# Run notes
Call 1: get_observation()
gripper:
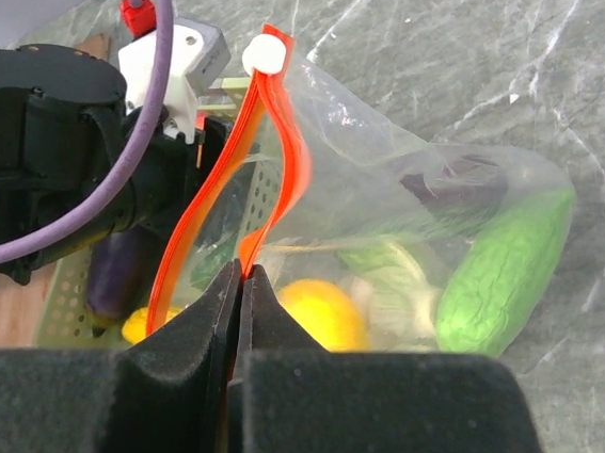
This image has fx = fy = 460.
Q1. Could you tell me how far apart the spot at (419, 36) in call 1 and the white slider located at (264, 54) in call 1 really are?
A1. 0.336 meters.

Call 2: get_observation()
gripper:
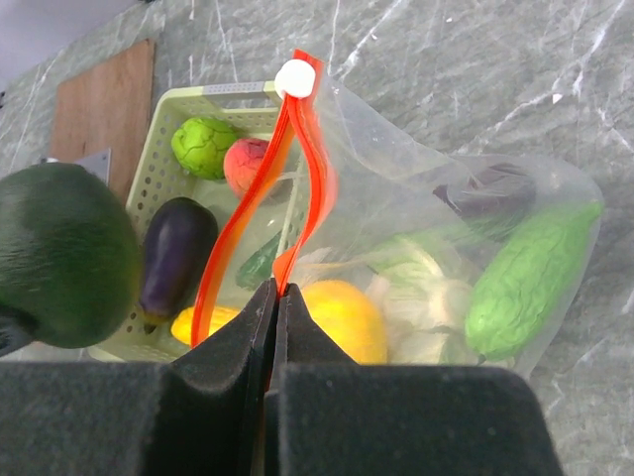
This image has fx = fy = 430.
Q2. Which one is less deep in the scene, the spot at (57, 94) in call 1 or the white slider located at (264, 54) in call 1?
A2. The white slider located at (264, 54) in call 1.

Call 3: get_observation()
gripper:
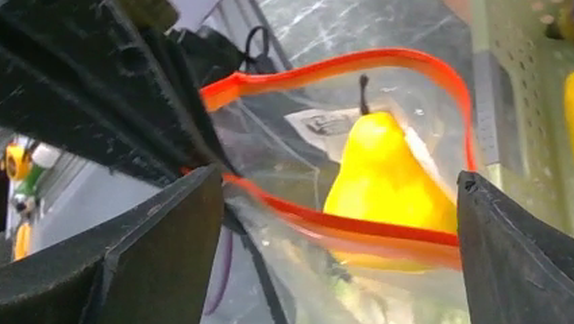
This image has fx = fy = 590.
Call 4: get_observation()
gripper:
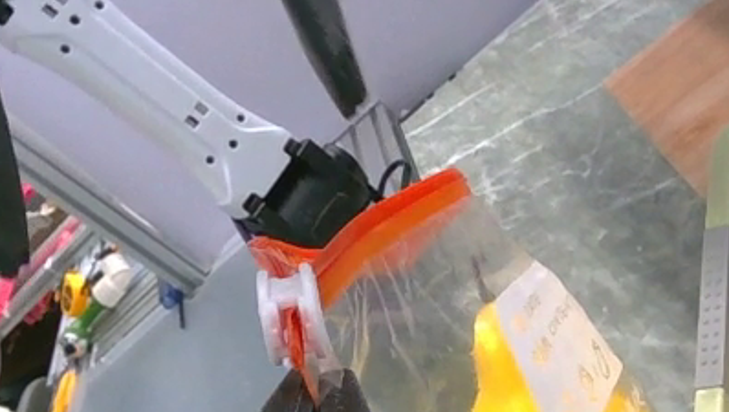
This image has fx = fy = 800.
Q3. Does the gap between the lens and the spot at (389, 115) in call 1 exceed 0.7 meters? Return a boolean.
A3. False

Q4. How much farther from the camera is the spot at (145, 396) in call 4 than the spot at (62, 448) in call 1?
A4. 0.803 meters.

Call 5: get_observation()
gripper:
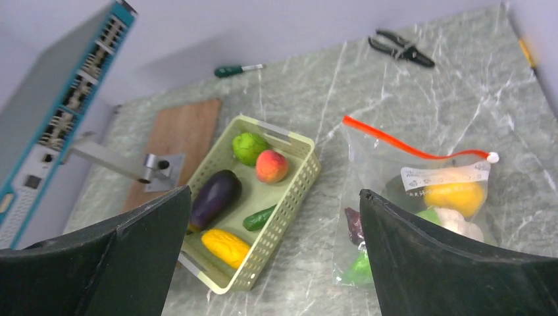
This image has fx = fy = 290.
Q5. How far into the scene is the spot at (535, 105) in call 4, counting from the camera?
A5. 0.667 meters.

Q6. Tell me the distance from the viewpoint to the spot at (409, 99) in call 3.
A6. 0.500 meters.

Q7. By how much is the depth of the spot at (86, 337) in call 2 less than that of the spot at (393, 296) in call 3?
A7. 0.171 meters.

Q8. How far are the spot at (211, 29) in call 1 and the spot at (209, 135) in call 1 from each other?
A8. 0.071 meters.

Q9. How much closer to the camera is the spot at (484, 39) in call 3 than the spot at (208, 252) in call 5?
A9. 0.216 meters.

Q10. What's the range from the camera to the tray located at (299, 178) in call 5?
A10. 0.499 meters.

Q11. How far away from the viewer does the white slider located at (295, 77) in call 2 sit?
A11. 0.172 meters.

